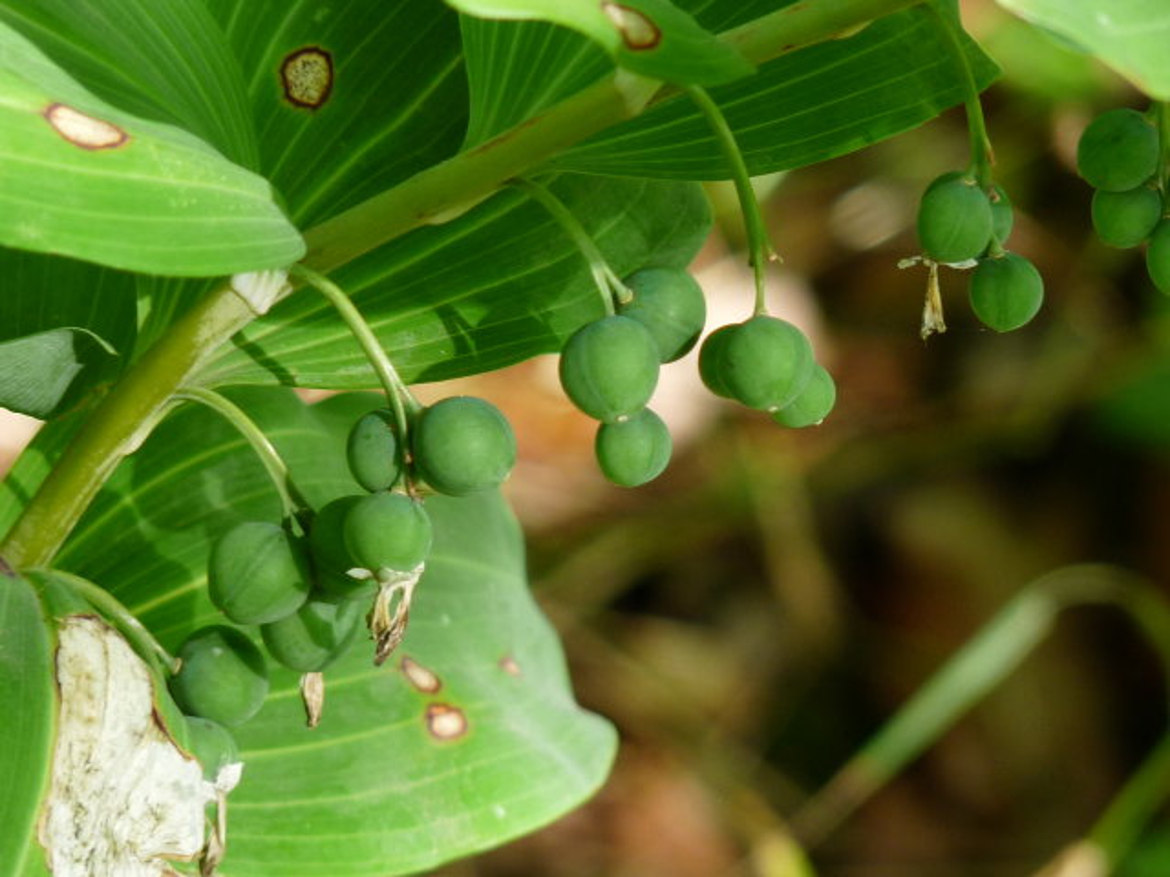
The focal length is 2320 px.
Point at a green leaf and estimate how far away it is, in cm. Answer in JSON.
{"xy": [470, 287], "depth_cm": 23.2}
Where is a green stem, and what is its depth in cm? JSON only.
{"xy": [741, 190], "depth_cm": 19.1}
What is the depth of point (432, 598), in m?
0.273
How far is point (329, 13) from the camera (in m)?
0.220
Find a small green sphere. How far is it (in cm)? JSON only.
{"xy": [609, 368], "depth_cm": 18.5}
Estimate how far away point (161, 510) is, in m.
0.249
